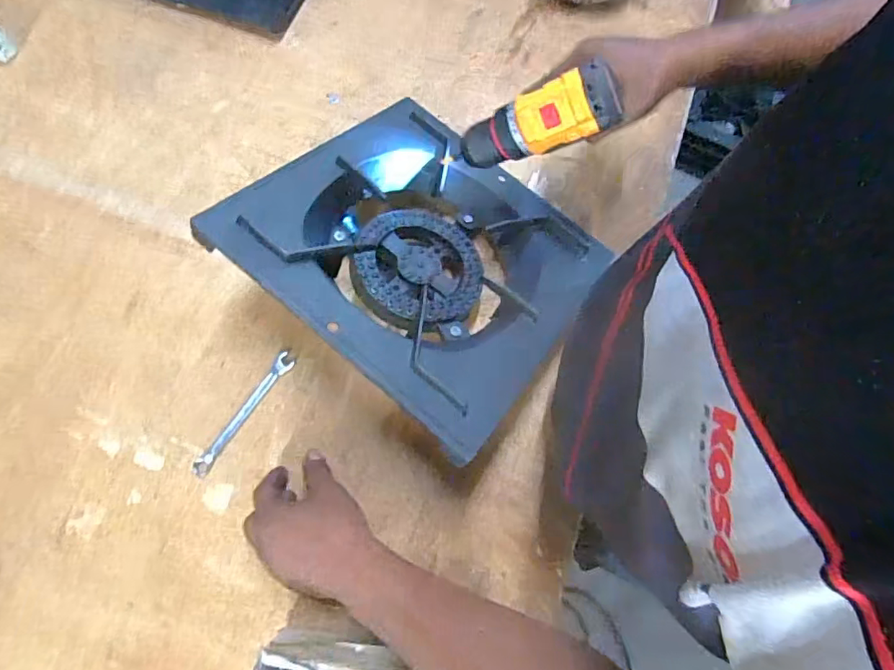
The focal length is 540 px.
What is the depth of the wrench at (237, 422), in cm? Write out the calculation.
Opposite edges: (292, 353), (195, 476)
Actual size across the view ≈ 15.7 cm
Size in pixels = √((292 − 195)² + (476 − 353)²) = 157 px
Depth = focal length × actual size / size in pixels = 540 × 15.7 / 157 = 54.0 cm
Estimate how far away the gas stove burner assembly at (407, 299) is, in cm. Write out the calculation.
Opposite edges: (207, 207), (486, 448)
Actual size across the view ≈ 36.3 cm
Size in pixels = √((486 − 207)² + (448 − 207)²) = 369 px
Depth = focal length × actual size / size in pixels = 540 × 36.3 / 369 = 53.1 cm
